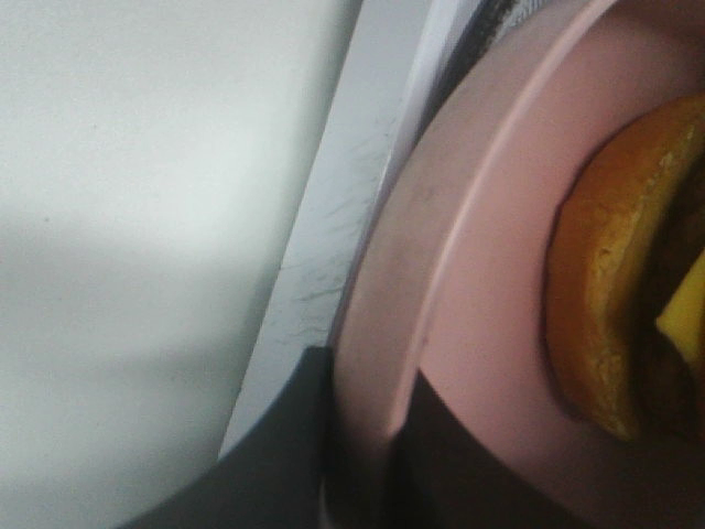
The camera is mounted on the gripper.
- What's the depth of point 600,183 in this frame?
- around 14 cm
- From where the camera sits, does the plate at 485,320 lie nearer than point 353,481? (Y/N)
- N
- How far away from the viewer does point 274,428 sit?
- around 8 cm
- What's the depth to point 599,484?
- around 17 cm
